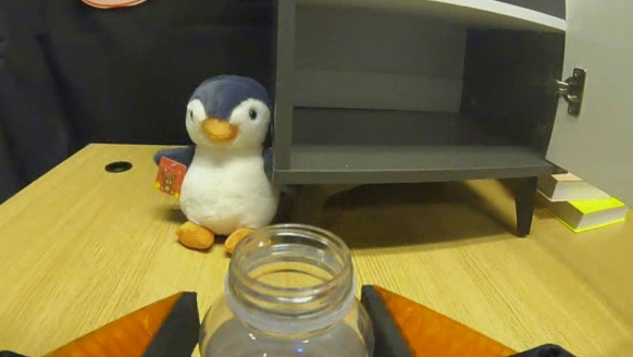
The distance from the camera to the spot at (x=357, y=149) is 40cm.
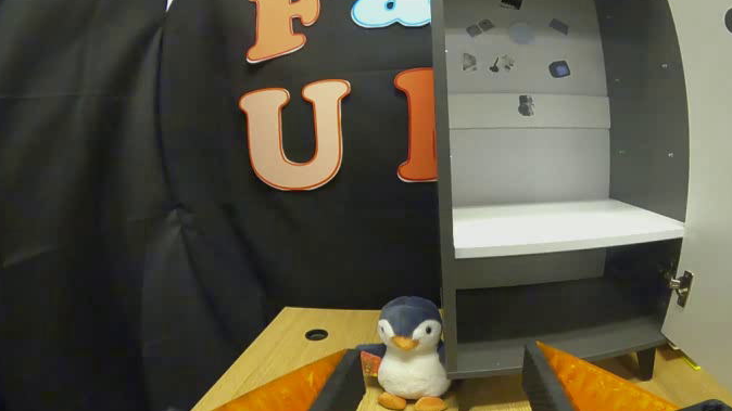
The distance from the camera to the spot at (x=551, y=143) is 61cm.
